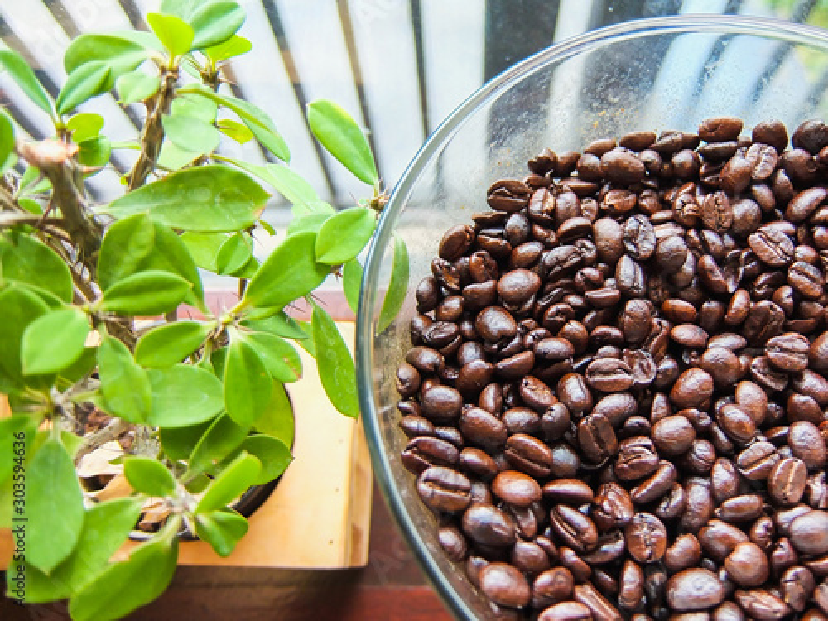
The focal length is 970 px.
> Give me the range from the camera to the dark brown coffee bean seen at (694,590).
0.219 metres, roughly.
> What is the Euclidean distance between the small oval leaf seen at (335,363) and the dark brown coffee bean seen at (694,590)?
That's roughly 0.097 metres.
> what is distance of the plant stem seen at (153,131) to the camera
It's roughly 0.214 metres from the lens.
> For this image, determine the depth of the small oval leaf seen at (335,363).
Estimated at 0.230 metres.
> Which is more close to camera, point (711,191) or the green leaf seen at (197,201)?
The green leaf seen at (197,201) is in front.
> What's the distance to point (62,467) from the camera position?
0.193 metres from the camera.
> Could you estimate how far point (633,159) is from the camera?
Somewhere near 0.257 metres.
